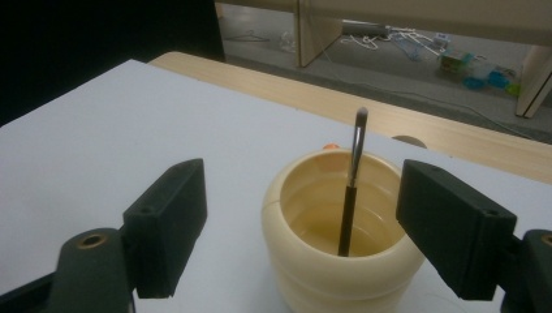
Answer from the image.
Operator: Do you think the spot at (297, 20) or the brush located at (352, 196) is closer to the camera?
Robot: the brush located at (352, 196)
Operator: Estimate the camera's range to the spot at (439, 244).
Robot: approx. 79 millimeters
Operator: So how far is the spot at (527, 159) from the brush located at (352, 196)?
Robot: approx. 277 millimeters
Operator: From the camera, how far is the spot at (425, 219)?
Robot: approx. 85 millimeters
Operator: How far away from the viewer does the spot at (522, 232) sit?
Robot: approx. 251 millimeters
Operator: What's the depth of the spot at (65, 61) in this frame?
Robot: approx. 875 millimeters
Operator: Length of the straight line joining the spot at (65, 61) and the spot at (486, 120)?
Robot: approx. 1800 millimeters
Operator: What depth does the camera see the spot at (527, 159) at?
Robot: approx. 334 millimeters
